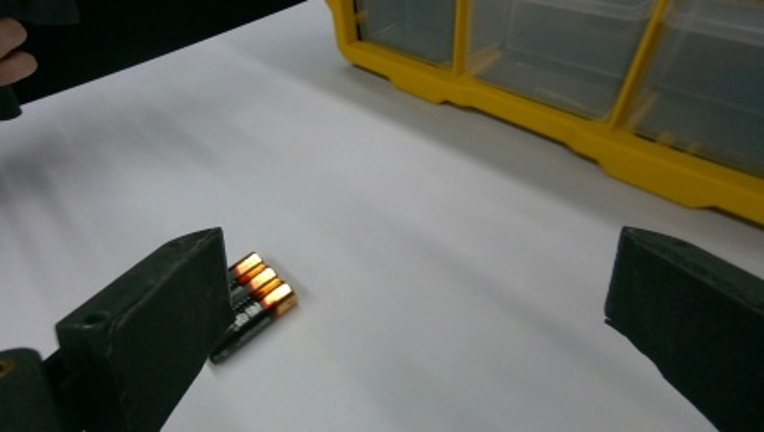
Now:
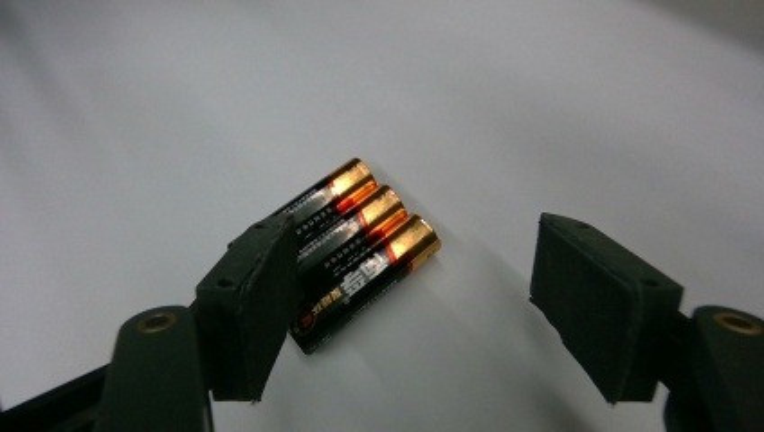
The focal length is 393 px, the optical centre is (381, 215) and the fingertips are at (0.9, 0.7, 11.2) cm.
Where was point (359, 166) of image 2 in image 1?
[254, 256]
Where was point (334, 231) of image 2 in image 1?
[235, 291]
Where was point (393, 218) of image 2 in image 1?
[271, 284]
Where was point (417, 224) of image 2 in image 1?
[283, 286]
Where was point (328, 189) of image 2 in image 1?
[235, 271]
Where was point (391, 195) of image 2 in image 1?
[271, 270]
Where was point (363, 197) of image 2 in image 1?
[254, 273]
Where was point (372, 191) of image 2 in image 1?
[260, 269]
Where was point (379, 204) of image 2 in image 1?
[263, 276]
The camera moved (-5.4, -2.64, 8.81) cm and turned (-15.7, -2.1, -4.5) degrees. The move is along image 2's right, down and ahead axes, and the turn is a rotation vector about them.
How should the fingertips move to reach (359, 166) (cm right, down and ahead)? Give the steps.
Match in image 1: (254, 256)
Lens distortion: small
Without the rotation = (254, 256) rotated by (15.7, 2.1, 4.5) degrees = (270, 138)
Parallax in x = 270 - 359 = -89 px
Pixels from centre = 270 - 381 = -111 px
Depth = (focal length · move right - pixels from centre · move ahead) / parallax = (393 · (-5.4) - (-111) · 8.81) / (-89) = (-2122.2 - (-977.91)) / (-89) = -1144.29 / (-89) = 12.9 cm
Right of the camera = (x - centre x) · depth / focal length = (359 - 381) · 12.9 / 393 = -0.7 cm
Down from the camera = (y - centre y) · depth / focal length = (166 - 215) · 12.9 / 393 = -1.6 cm
Offset = (right, down, depth) - fingertips = (-0.7, -1.6, 12.9) - (0.9, 0.7, 11.2) = (-1.6, -2.3, 1.7) cm
Between the fingers? no
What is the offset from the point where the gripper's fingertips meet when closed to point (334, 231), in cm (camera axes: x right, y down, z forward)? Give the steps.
Match in image 1: (235, 291)
Lens distortion: small
Without the rotation = (235, 291) rotated by (15.7, 2.1, 4.5) degrees = (252, 171)
Parallax in x = 252 - 334 = -82 px
Pixels from centre = 252 - 381 = -129 px
Depth = (focal length · move right - pixels from centre · move ahead) / parallax = (393 · (-5.4) - (-129) · 8.81) / (-82) = (-2122.2 - (-1136.49)) / (-82) = -985.71 / (-82) = 12.0 cm
Right of the camera = (x - centre x) · depth / focal length = (334 - 381) · 12.0 / 393 = -1.4 cm
Down from the camera = (y - centre y) · depth / focal length = (231 - 215) · 12.0 / 393 = 0.5 cm
Offset = (right, down, depth) - fingertips = (-1.4, 0.5, 12.0) - (0.9, 0.7, 11.2) = (-2.3, -0.2, 0.8) cm
Between the fingers? maybe
